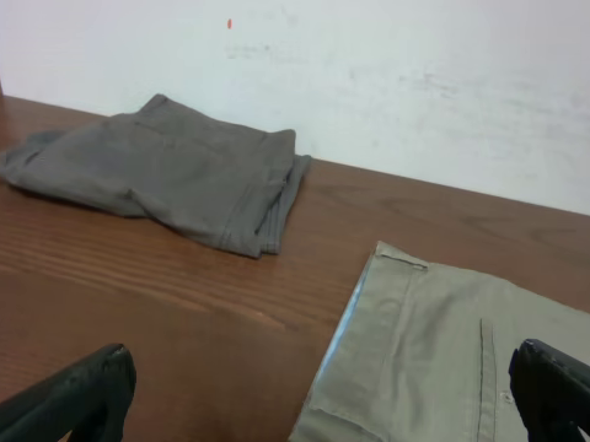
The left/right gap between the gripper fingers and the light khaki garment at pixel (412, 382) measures 65 mm right.
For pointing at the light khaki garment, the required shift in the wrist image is down.
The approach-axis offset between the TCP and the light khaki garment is 141 mm.
